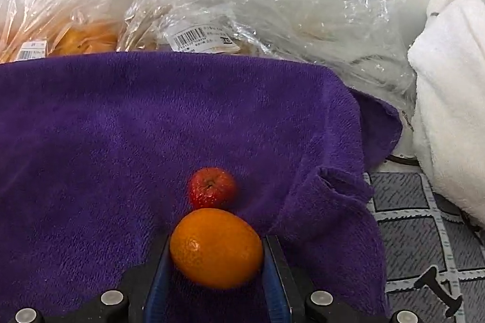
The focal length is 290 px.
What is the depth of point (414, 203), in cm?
13.8
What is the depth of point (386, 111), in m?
0.160
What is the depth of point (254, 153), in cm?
16.8
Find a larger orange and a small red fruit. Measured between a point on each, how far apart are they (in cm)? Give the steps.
Larger orange: at (215, 247), depth: about 10.3 cm
Small red fruit: at (212, 187), depth: about 13.2 cm
Offset across the image: about 2.0 cm
Depth offset = 13.2 - 10.3 = 2.9 cm
Distance = sqrt(offset across the image^2 + depth offset^2) = sqrt(2.0^2 + 2.9^2) = 3.5 cm
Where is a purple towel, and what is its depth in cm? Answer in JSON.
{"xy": [91, 146], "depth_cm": 17.5}
